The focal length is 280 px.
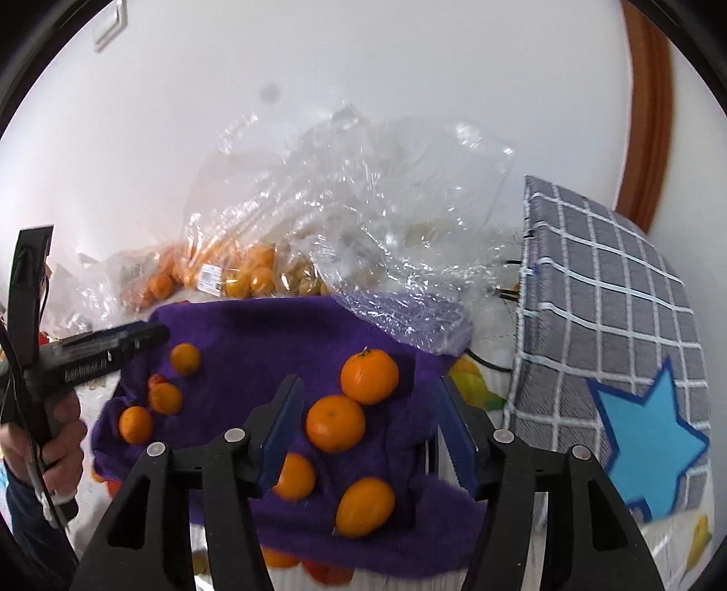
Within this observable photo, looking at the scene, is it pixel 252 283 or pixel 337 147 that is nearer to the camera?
pixel 337 147

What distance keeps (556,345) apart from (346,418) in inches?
6.54

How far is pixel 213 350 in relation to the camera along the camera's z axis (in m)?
0.270

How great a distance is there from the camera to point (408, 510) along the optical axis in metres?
0.146

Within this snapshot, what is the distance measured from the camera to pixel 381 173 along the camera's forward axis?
24.7 cm

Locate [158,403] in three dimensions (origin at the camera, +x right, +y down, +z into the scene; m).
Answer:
(-0.203, 0.091, 0.203)

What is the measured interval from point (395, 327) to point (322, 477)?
4.97 inches

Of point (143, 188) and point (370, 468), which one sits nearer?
point (370, 468)

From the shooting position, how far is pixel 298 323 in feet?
0.860

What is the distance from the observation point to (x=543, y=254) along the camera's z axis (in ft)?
0.671

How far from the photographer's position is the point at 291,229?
0.314 m

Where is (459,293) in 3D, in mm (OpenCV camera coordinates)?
(72, -13, 215)

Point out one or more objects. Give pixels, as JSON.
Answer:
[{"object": "crumpled clear plastic bag", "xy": [386, 227]}, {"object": "blue star", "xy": [657, 445]}]

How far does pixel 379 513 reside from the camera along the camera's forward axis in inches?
5.25

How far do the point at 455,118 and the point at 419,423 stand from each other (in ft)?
1.123

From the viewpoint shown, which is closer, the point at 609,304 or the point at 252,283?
the point at 609,304

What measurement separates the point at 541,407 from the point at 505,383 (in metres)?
0.043

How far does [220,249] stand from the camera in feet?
1.111
